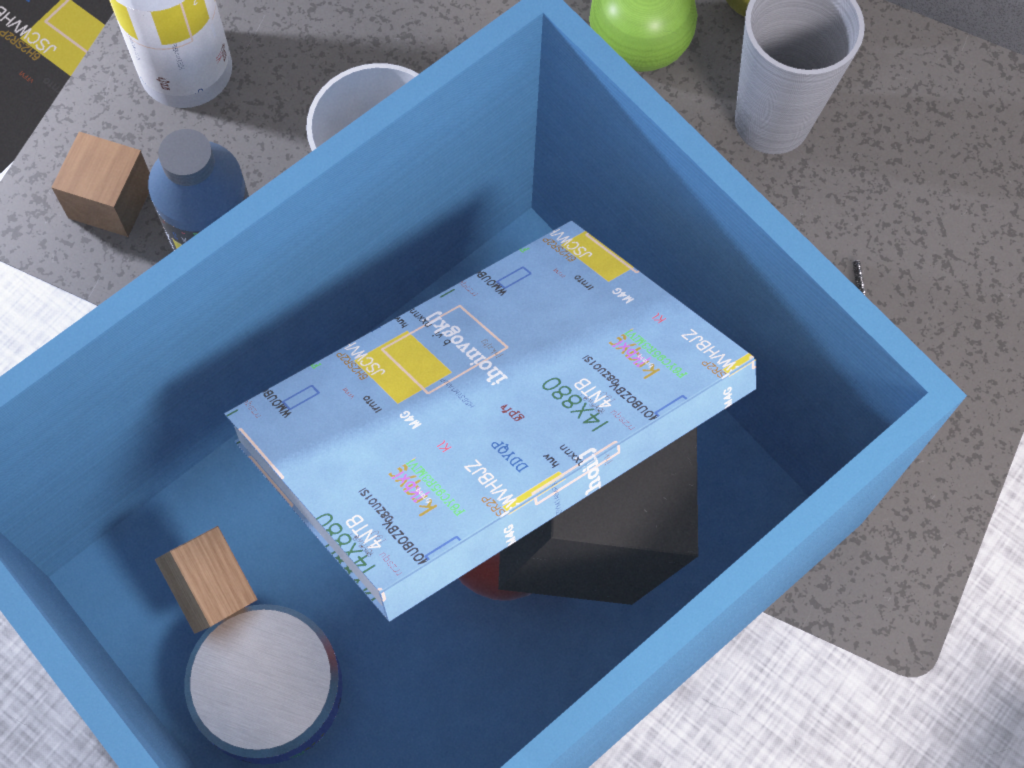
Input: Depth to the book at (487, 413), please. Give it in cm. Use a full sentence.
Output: The range from the camera to the book at (487, 413) is 74.5 cm.
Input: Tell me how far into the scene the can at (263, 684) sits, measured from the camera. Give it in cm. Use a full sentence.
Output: The distance from the camera to the can at (263, 684) comes out to 86.0 cm.
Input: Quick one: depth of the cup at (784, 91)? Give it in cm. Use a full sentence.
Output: From the lens, the cup at (784, 91) is about 94.2 cm away.
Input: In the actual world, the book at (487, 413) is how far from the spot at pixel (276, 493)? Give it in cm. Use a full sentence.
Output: The segment joining the book at (487, 413) and the spot at pixel (276, 493) has a length of 23.6 cm.
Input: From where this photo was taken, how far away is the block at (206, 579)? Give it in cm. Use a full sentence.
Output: The block at (206, 579) is at a depth of 85.3 cm.
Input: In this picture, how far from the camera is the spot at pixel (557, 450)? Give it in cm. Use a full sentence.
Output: In camera coordinates, the spot at pixel (557, 450) has a depth of 72.2 cm.
